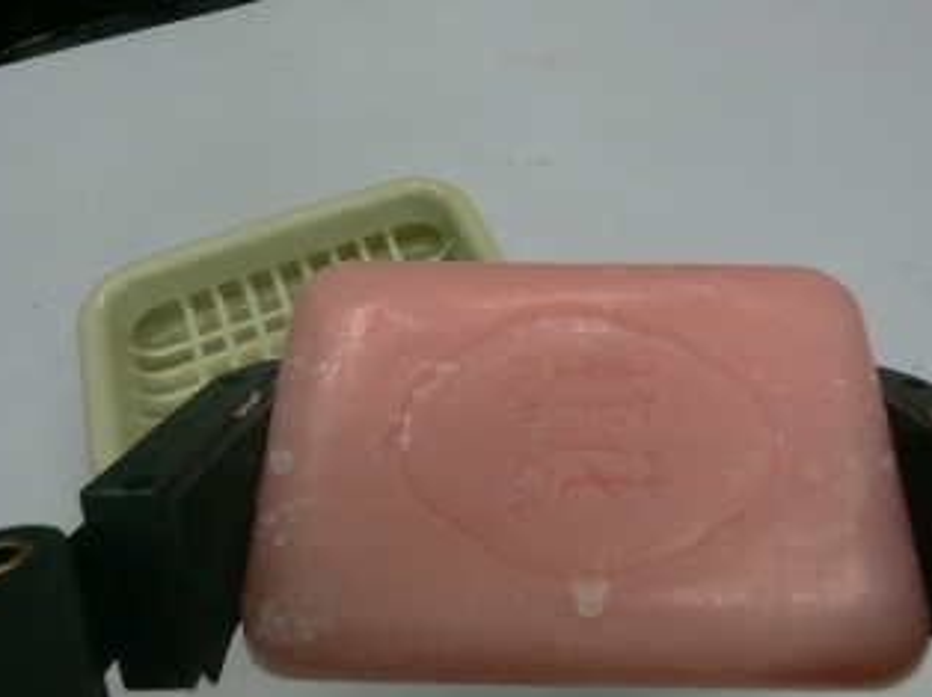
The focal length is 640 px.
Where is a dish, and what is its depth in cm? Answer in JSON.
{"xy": [224, 304], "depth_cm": 20.5}
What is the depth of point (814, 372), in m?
0.077
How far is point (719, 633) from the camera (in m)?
0.066
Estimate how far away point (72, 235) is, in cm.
24.4
